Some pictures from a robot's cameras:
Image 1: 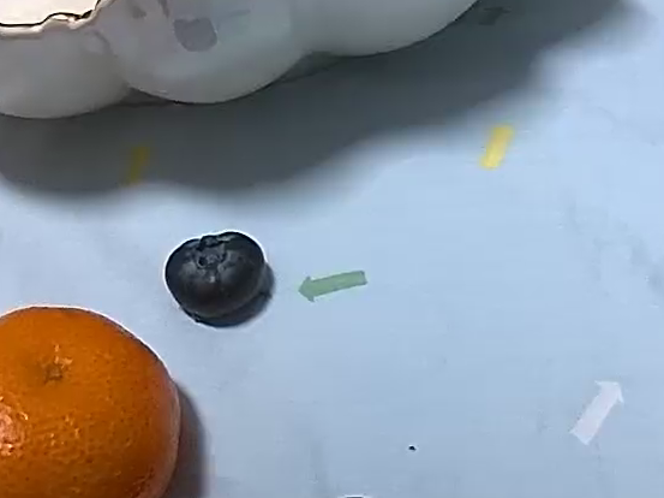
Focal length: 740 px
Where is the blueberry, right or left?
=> left
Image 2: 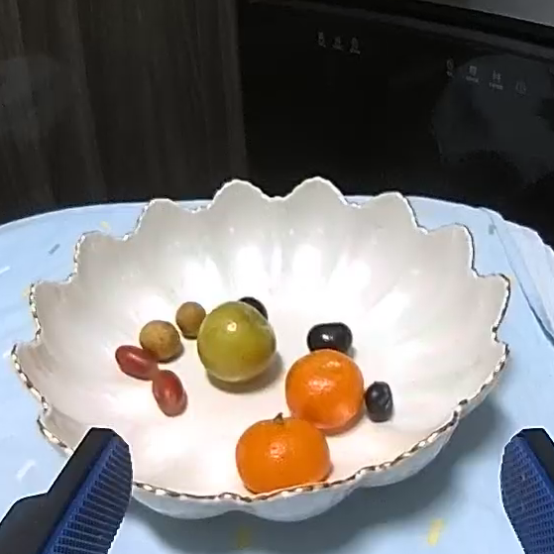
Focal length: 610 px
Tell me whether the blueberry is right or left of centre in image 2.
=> right
